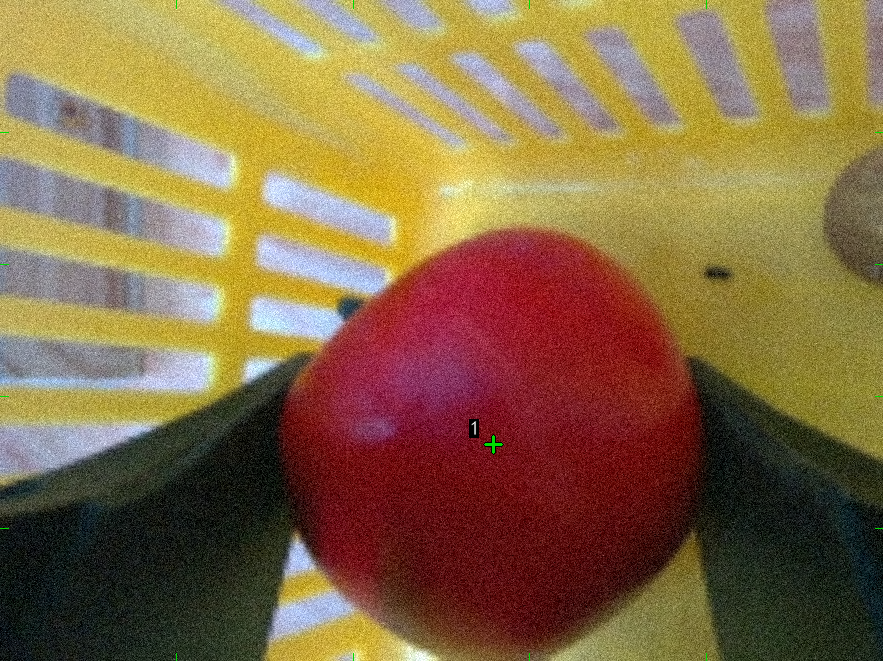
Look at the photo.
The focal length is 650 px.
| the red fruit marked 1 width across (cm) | 7 |
